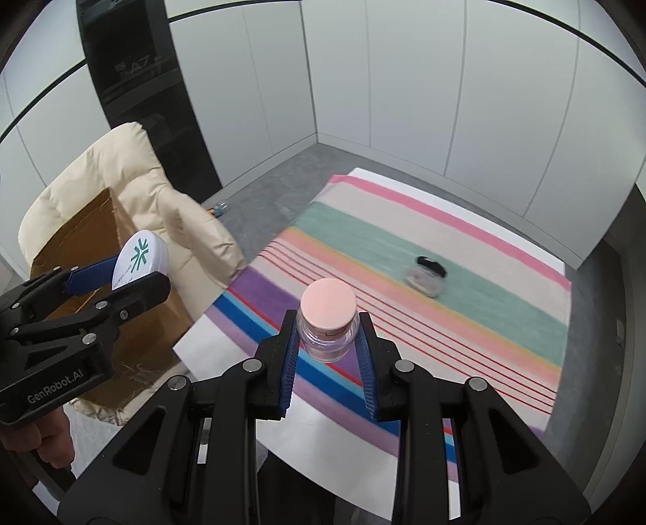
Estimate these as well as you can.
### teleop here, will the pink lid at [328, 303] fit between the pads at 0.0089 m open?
No.

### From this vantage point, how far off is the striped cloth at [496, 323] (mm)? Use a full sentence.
In this image, the depth of the striped cloth at [496, 323] is roughly 302 mm.

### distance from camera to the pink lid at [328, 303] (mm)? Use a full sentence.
The distance between the lens and the pink lid at [328, 303] is 83 mm.

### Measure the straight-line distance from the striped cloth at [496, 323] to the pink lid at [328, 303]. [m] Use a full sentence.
Going straight from the striped cloth at [496, 323] to the pink lid at [328, 303] covers 0.352 m.

